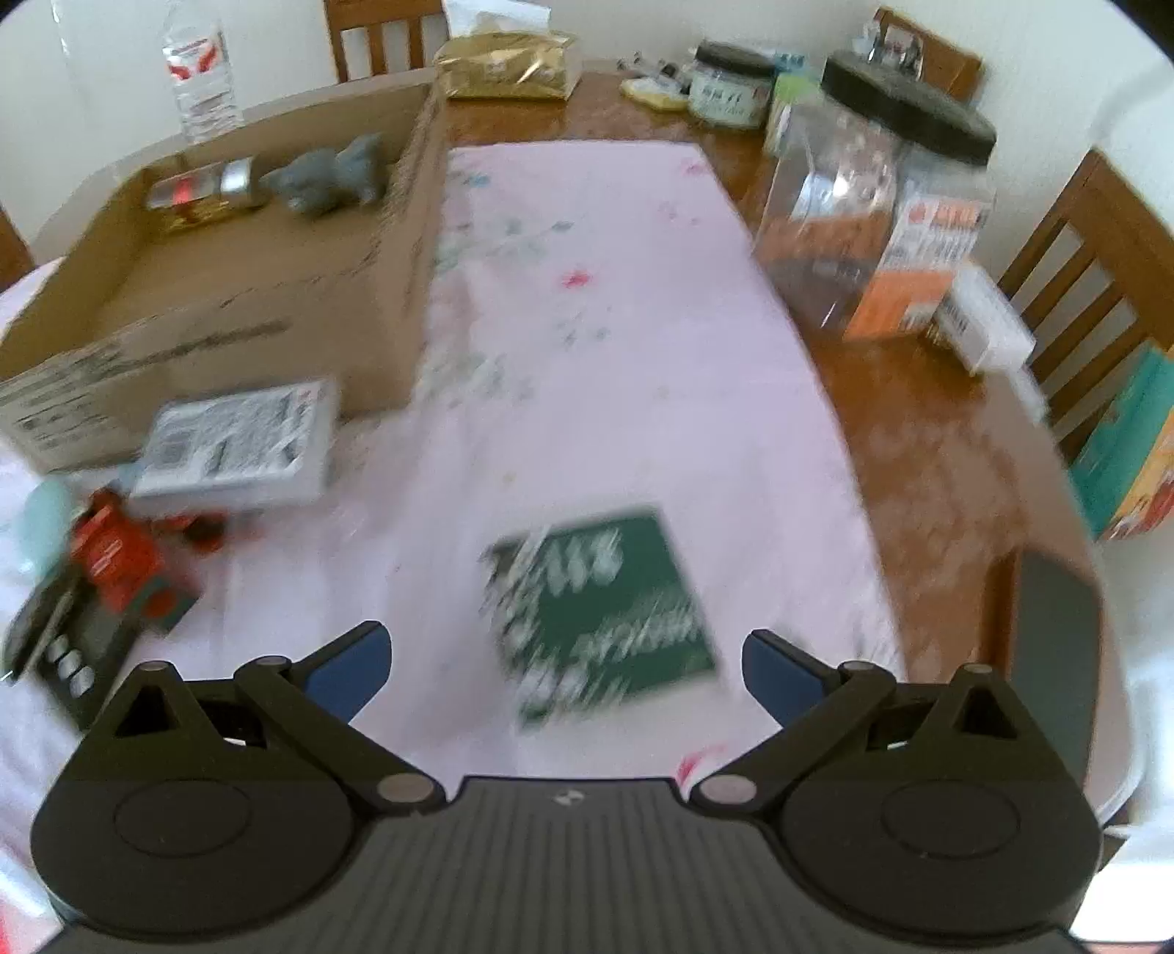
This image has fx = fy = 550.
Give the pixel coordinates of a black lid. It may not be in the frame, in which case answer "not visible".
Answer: (909, 108)
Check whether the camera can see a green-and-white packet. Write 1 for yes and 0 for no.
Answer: 1
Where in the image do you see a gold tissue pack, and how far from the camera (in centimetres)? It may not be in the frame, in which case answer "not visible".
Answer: (507, 66), 38.2 cm
